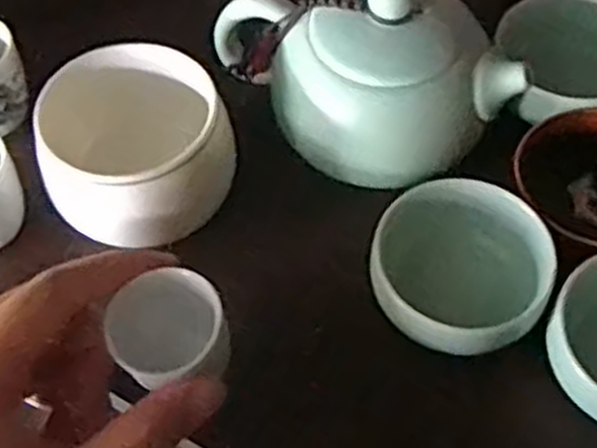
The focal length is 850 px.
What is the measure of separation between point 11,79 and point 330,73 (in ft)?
0.418

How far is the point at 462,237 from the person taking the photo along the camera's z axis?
303 mm

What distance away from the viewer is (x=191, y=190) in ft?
0.971

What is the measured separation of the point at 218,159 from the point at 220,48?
67 millimetres

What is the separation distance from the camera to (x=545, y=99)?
1.054ft

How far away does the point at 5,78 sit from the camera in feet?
1.082

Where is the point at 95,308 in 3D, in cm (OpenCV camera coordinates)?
(-6.3, 2.7, 26.4)

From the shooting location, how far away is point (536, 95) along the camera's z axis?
323mm

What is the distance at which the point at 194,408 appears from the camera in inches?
9.92

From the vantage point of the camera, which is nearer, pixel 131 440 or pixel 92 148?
pixel 131 440

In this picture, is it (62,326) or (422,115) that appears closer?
(62,326)

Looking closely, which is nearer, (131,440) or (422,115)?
(131,440)

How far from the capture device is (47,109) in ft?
0.981

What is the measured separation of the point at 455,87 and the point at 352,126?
0.038 meters

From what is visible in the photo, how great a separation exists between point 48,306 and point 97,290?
1.8 cm

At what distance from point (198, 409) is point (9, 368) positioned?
5.6cm

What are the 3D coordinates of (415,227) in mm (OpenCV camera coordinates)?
(42, 1, 308)

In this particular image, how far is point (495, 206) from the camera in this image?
0.948 feet

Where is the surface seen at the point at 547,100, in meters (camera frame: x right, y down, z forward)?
(0.094, -0.047, 0.321)

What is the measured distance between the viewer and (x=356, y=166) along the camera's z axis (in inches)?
12.21
